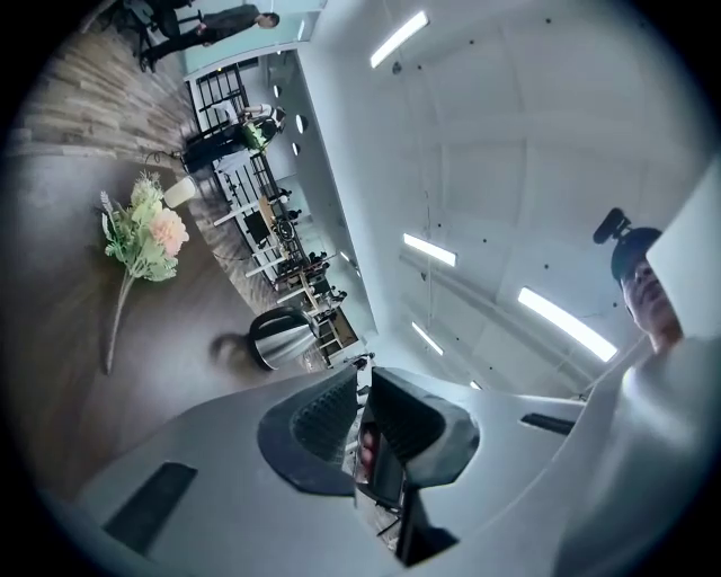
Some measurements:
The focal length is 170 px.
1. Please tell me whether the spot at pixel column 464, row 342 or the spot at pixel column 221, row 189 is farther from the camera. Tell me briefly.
I think the spot at pixel column 464, row 342.
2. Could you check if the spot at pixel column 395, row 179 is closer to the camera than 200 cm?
No.
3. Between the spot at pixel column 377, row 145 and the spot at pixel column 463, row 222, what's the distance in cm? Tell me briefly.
That's roughly 225 cm.
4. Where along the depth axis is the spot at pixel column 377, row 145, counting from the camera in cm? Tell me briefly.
Around 285 cm.
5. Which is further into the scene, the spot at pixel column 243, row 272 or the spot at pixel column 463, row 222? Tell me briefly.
It would be the spot at pixel column 463, row 222.
